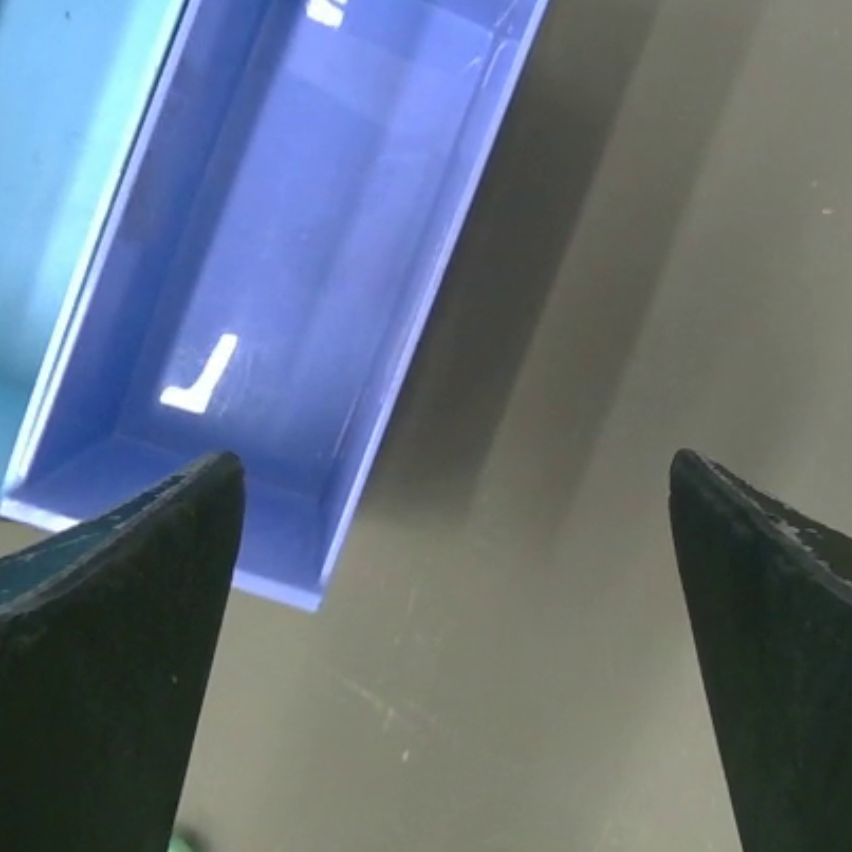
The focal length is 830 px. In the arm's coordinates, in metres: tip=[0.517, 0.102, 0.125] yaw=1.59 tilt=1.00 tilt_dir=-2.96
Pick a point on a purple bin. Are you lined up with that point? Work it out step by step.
Purple bin: at (345, 58)
Going straight down, the gripper lands at: (540, 463)
Gap right in the image ~ -0.055 m
Gap up in the image ~ 0.121 m
Image right, in the arm's axes = (cos(yaw), sin(yaw)) = (cos(1.59), sin(1.59)) = (-0.019, 1.000)
Image up, in the arm's axes = (-sin(yaw), cos(yaw)) = (-1.000, -0.019)
Move = gap right * image right + gap up * image up = -0.055 * (-0.019, 1.000) + 0.121 * (-1.000, -0.019) = (-0.120, -0.057) m
Target = tip + move = (0.517, 0.102) + (-0.120, -0.057) = (0.397, 0.045) m
Length of the move = sqrt((-0.120)**2 + (-0.057)**2) = 0.133 m
Lined up (within 0.02 m)? 0.133 >= 0.02, so no
